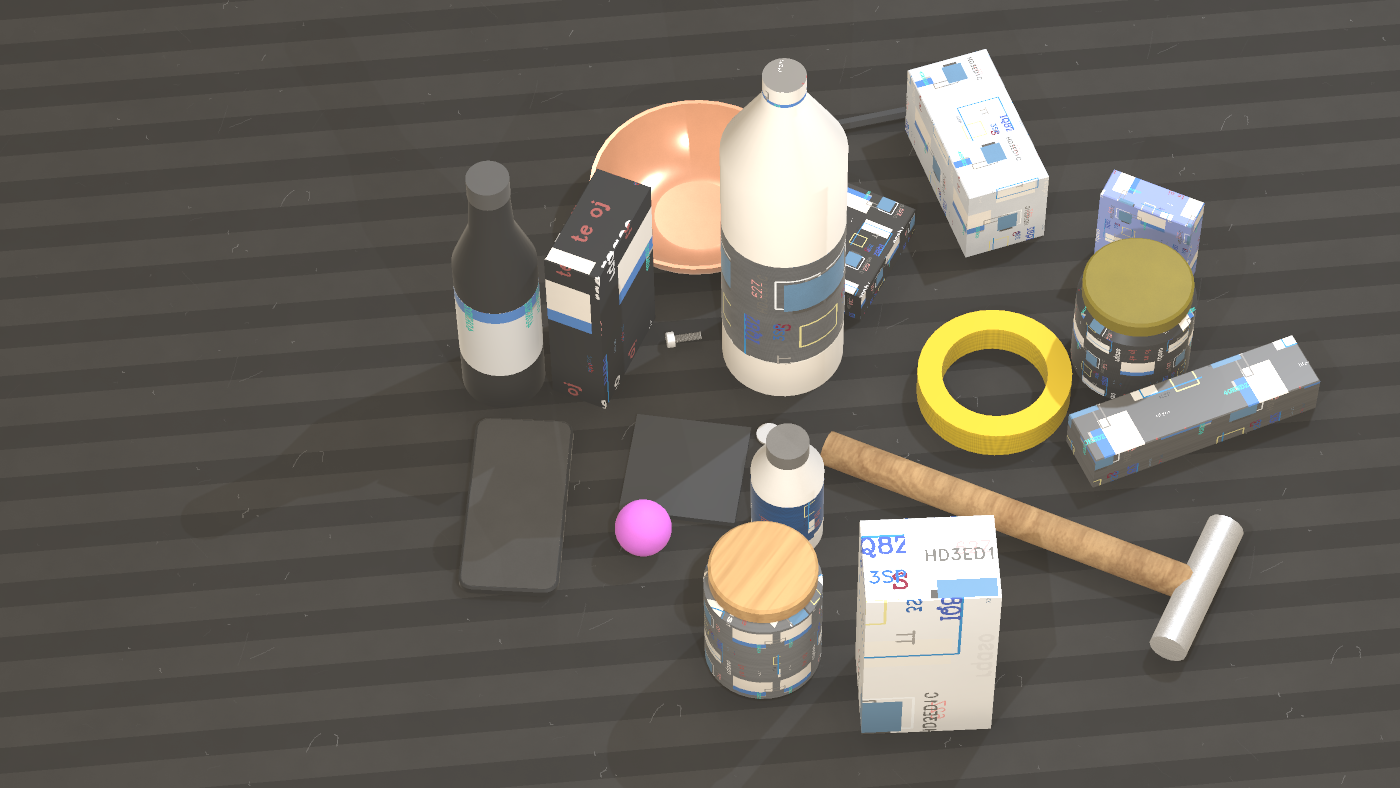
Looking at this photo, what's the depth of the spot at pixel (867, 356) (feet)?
Approximately 10.3 ft.
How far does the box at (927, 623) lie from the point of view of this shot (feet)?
The camera is 9.3 ft from the box at (927, 623).
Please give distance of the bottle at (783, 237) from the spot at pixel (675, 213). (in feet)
About 0.8 ft apart.
